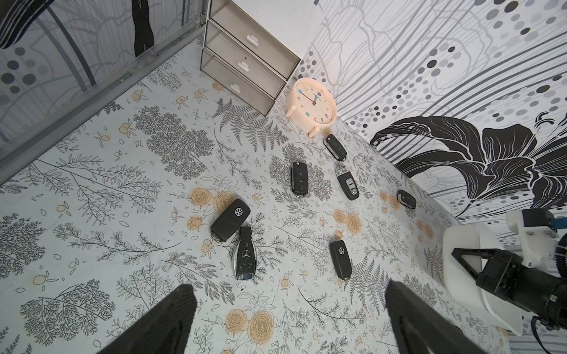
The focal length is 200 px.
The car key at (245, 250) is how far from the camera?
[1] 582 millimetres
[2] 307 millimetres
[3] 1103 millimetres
[2]
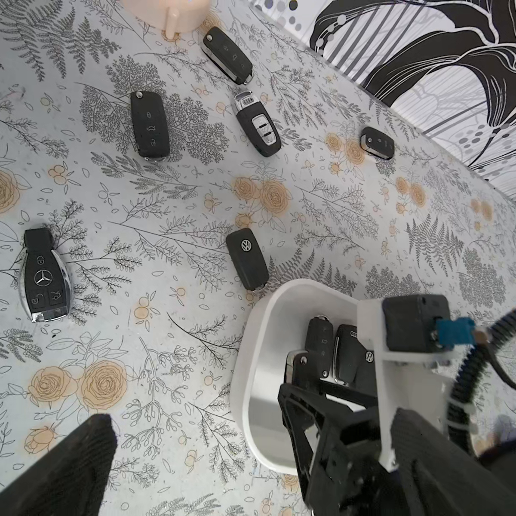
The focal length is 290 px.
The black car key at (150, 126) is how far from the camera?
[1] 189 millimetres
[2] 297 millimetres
[2]
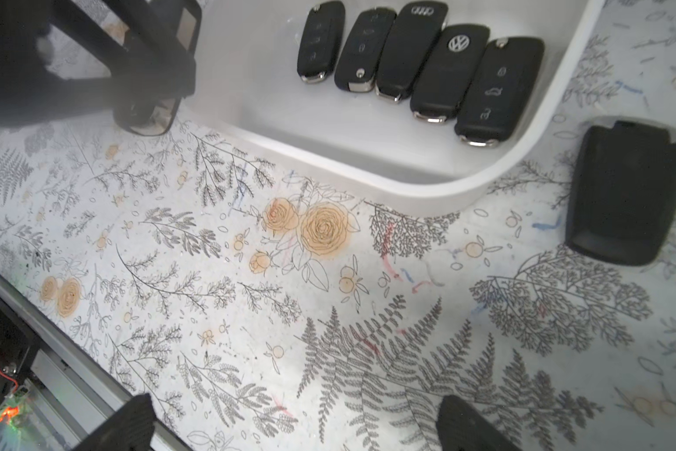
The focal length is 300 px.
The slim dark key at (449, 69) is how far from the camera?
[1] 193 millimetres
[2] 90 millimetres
[1]
